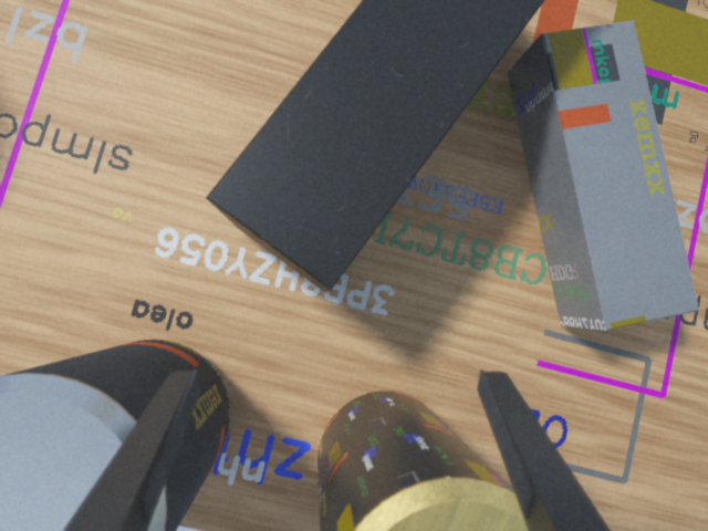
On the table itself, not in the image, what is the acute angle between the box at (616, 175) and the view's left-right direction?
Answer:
~79°
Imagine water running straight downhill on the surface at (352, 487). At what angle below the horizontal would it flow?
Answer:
~90°
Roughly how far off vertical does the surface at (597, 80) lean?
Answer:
~90°
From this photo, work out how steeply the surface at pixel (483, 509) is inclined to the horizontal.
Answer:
~1°
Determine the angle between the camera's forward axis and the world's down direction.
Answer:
~6°
